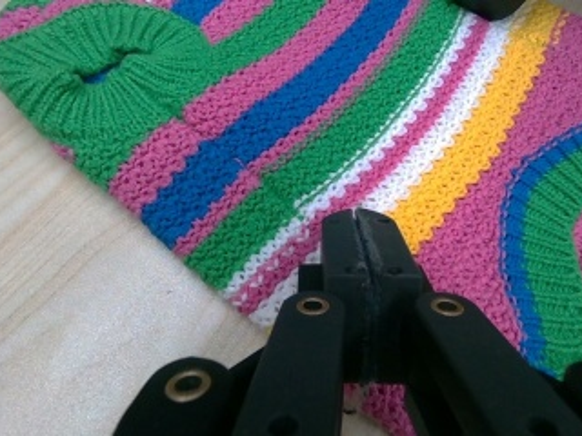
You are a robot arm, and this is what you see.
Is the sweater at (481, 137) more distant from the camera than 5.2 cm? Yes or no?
yes
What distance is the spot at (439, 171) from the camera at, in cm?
12.1 cm
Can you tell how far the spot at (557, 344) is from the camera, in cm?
9.2 cm
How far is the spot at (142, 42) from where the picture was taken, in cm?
13.9 cm
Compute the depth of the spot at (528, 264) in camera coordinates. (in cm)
10.9 cm
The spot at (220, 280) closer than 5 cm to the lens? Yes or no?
no
